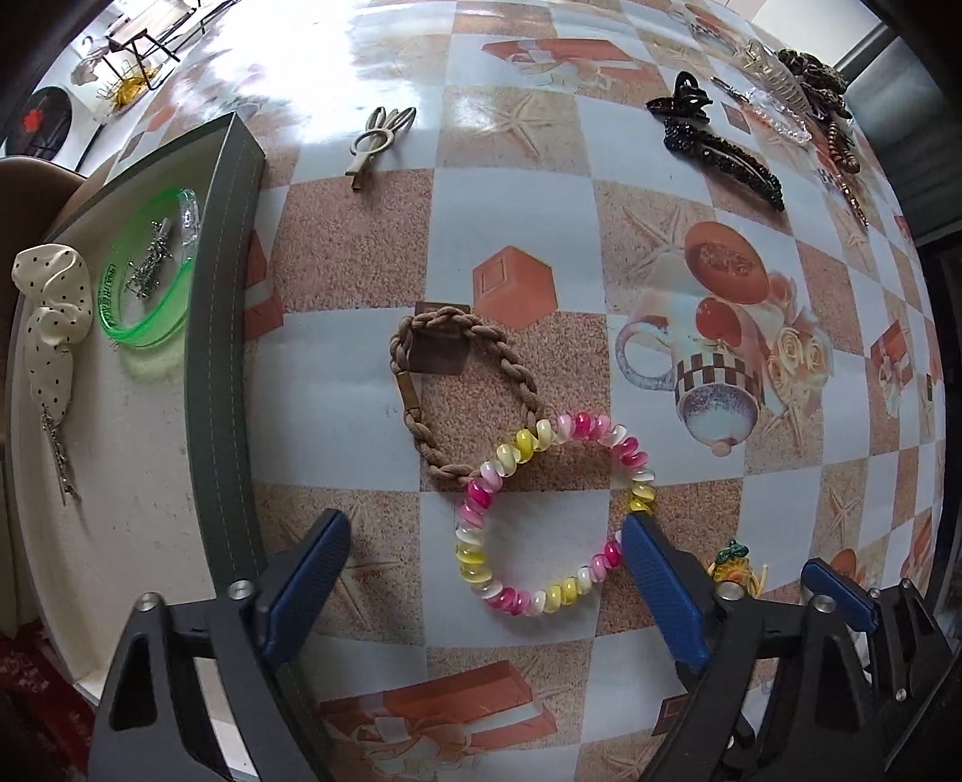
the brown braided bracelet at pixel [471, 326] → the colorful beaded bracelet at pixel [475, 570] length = 3 in
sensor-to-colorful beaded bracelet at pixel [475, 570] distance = 4 in
